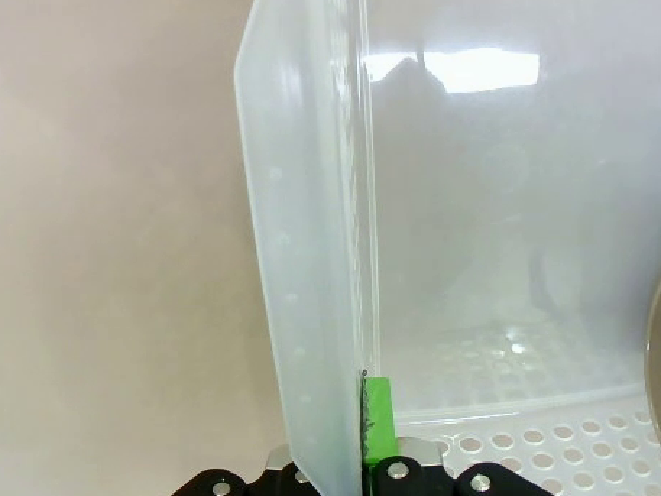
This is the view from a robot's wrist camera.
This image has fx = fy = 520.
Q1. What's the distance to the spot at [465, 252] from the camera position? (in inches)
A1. around 7.4 inches

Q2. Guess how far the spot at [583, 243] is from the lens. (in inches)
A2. around 7.2 inches

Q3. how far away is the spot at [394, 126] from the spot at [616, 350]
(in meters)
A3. around 0.139 meters

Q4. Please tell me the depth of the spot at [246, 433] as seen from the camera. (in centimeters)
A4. around 23.2 centimeters

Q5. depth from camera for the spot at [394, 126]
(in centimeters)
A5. around 17.0 centimeters

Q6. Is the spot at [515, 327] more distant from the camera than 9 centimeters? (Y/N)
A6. Y

